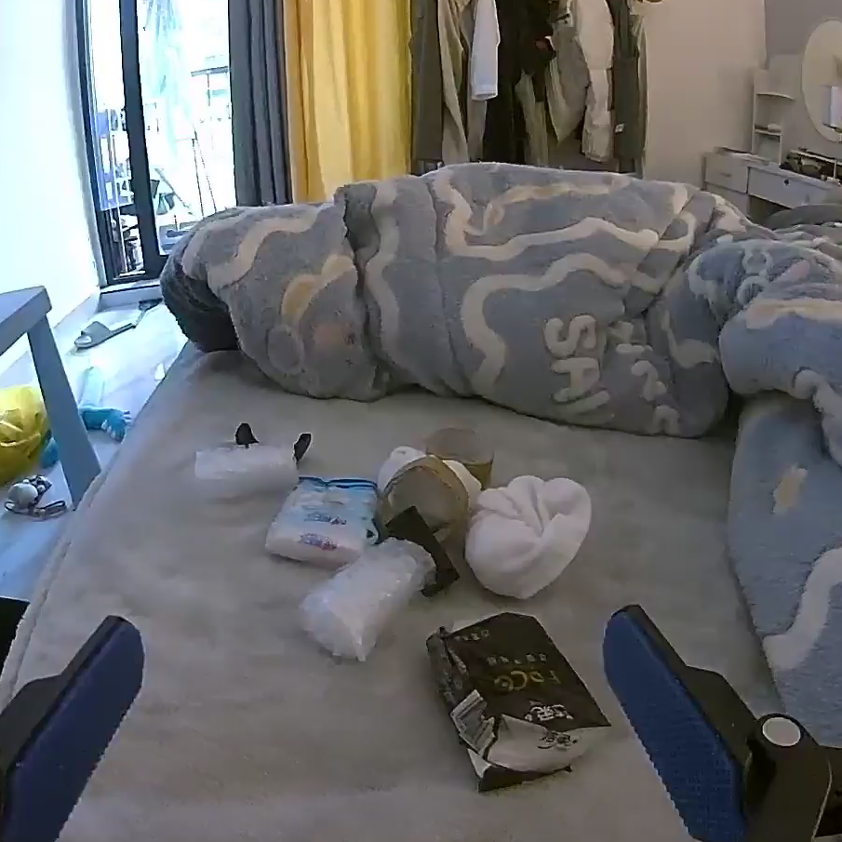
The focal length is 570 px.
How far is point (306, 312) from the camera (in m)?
0.436
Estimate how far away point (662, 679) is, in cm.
8.1
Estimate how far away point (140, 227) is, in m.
2.262
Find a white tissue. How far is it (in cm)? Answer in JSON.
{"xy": [350, 609], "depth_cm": 24.0}
